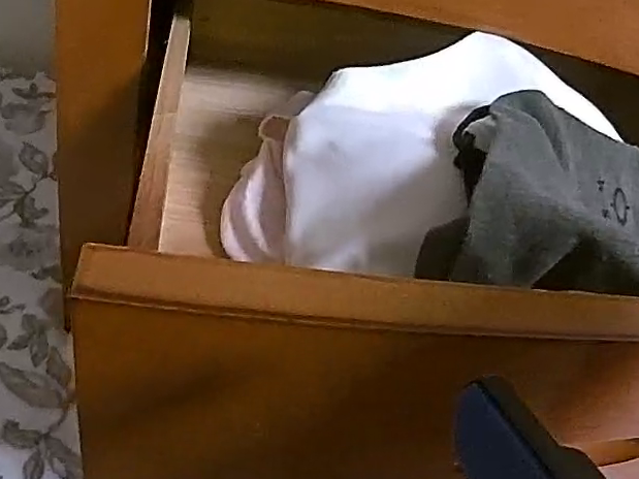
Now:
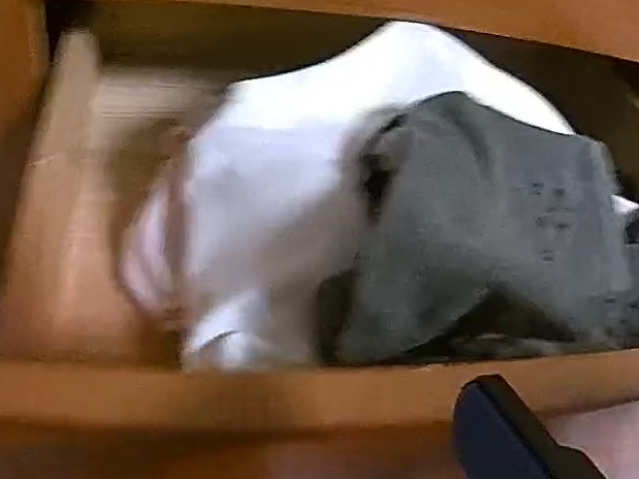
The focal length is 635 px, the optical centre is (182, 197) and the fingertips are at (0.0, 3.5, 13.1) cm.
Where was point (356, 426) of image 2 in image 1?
[478, 333]
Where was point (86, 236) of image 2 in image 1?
[180, 209]
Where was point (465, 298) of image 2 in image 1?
[555, 251]
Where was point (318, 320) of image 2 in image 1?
[424, 269]
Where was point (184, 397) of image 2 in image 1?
[320, 291]
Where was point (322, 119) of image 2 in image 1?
[413, 107]
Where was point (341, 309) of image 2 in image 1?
[447, 255]
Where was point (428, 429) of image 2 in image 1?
[543, 343]
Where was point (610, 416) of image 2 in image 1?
out of view
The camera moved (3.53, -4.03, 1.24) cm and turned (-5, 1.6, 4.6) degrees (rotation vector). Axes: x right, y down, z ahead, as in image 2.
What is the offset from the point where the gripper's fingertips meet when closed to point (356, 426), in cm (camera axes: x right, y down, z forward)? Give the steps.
In image 1: (478, 333)
Lens distortion: noticeable, but triangulation still works here
Without the rotation = (478, 333) rotated by (5, -1.6, -4.6) degrees = (460, 252)
Shift in y = 252 - 426 = -174 px
Pixels from centre = 252 - 197 = 55 px
Depth = (focal length × move down - pixels from centre × move ahead) / shift = (635 × (-4.03) - 55 × 1.24) / (-174) = (-2559.05 - 68.2) / (-174) = -2627.25 / (-174) = 15.1 cm
Right of the camera ≈ 4.5 cm
Down from the camera ≈ 5.9 cm
From the fingertips = (right, down, depth) - fingertips = (4.5, 5.9, 15.1) - (0.0, 3.5, 13.1) = (4.5, 2.4, 2.0) cm
Would the fingertips close on that exact spot? no
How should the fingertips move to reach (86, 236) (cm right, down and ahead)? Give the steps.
In image 1: (180, 209)
Lens distortion: small
Without the rotation = (180, 209) rotated by (5, -1.6, -4.6) degrees = (161, 154)
Shift in y = 154 - 236 = -82 px
Pixels from centre = 154 - 197 = -43 px
Depth = (focal length × move down - pixels from centre × move ahead) / shift = (635 × (-4.03) - (-43) × 1.24) / (-82) = (-2559.05 - (-53.32)) / (-82) = -2505.73 / (-82) = 30.6 cm
Right of the camera = (x - centre x) × depth / focal length = (86 - 182) × 30.6 / 635 = -4.6 cm
Down from the camera = (y - centre y) × depth / focal length = (236 - 197) × 30.6 / 635 = 1.9 cm
From the fingertips = (right, down, depth) - fingertips = (-4.6, 1.9, 30.6) - (0.0, 3.5, 13.1) = (-4.6, -1.6, 17.5) cm
Would the fingertips close on that exact spot? no
